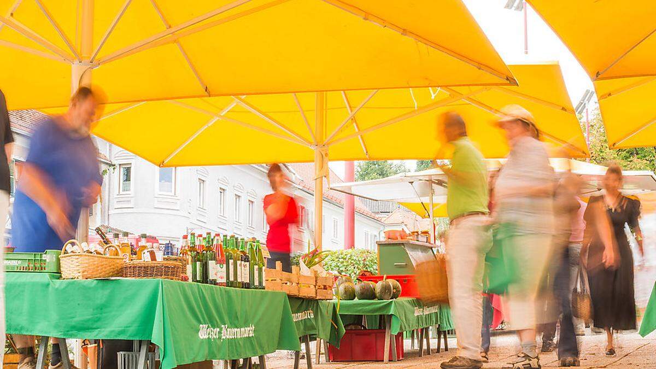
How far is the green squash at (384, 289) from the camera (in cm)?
1000.8
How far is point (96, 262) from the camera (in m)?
5.086
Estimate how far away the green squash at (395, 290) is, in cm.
1025.8
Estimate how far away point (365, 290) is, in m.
10.055
